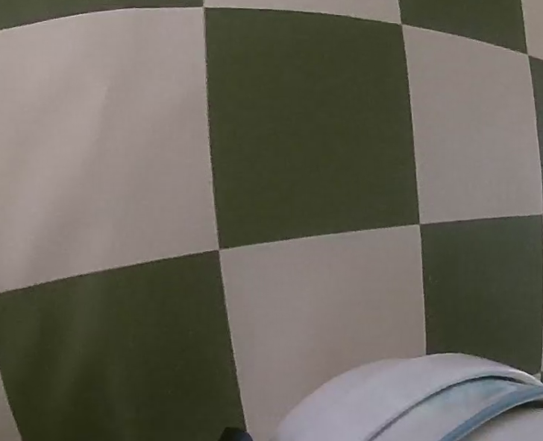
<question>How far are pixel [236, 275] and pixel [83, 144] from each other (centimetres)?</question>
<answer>6.2 centimetres</answer>
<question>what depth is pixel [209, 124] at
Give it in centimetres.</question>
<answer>13.7 centimetres</answer>
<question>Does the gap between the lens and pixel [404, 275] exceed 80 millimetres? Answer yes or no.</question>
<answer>yes</answer>
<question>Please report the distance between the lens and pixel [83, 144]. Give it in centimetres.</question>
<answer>12.5 centimetres</answer>
